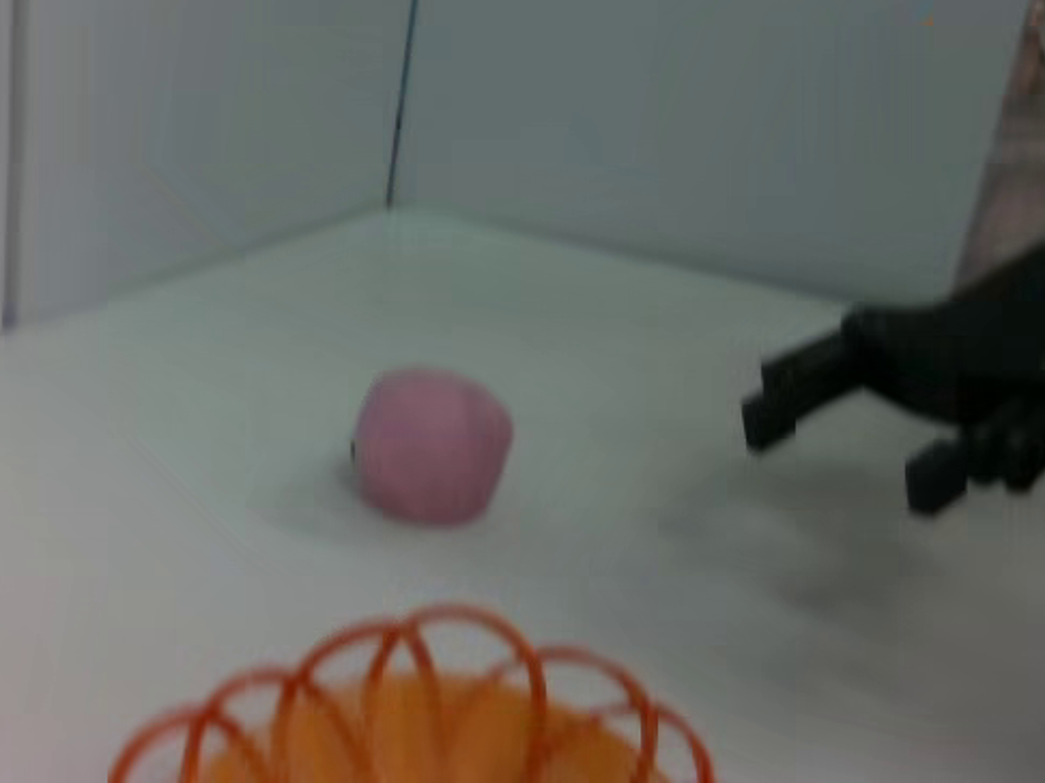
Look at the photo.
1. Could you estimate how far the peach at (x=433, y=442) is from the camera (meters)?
Roughly 0.440 meters from the viewpoint.
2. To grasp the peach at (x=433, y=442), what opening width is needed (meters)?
The peach at (x=433, y=442): about 0.054 meters.
